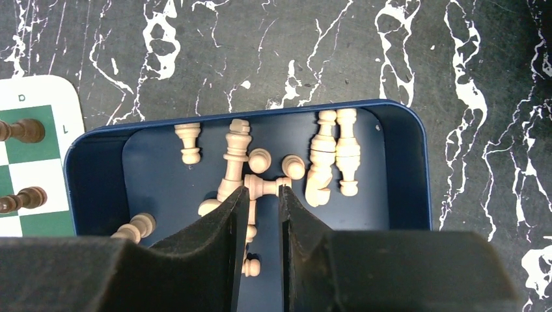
[request] Is the gripper lined up with the blue tray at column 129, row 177 to within 5 cm?
[A] No
[B] Yes
[reply] A
[request] In this image, is the board at column 39, row 97 less than 40 cm from the tips of the fingers?
[A] Yes
[B] No
[reply] A
[request] How far are the pincers' tips from the tan pawn at column 259, row 162?
[A] 0.7 cm
[B] 3.1 cm
[C] 1.5 cm
[D] 0.3 cm
[reply] B
[request] Moving forward 2 cm along where it's aimed, does the hand stay short of the blue tray?
[A] No
[B] Yes
[reply] B
